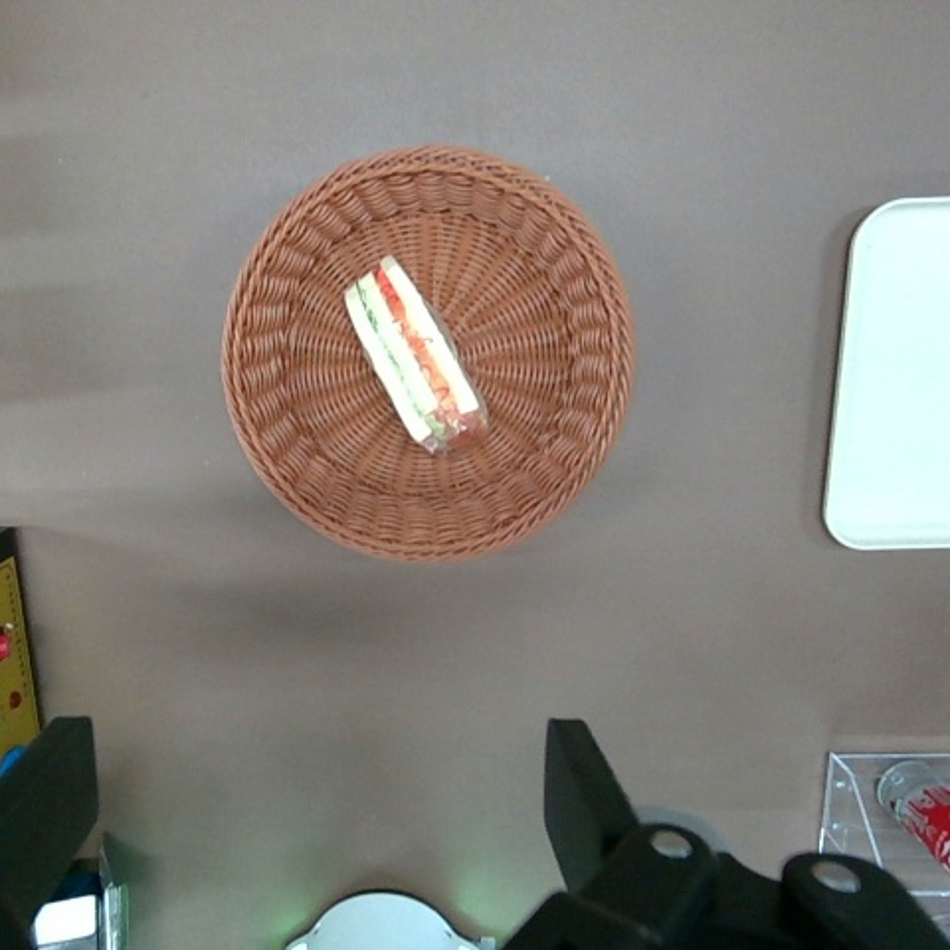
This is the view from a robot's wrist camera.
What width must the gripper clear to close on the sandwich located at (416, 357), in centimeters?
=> The sandwich located at (416, 357): about 5.2 centimeters.
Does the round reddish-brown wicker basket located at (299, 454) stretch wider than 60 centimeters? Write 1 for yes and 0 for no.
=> 0
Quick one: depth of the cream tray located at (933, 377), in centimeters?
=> Somewhere near 58.5 centimeters.
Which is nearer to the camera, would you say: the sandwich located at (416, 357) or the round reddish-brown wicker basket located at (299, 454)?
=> I'd say the sandwich.
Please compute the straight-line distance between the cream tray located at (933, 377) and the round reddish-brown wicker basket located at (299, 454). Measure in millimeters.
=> Roughly 490 millimeters in a straight line.
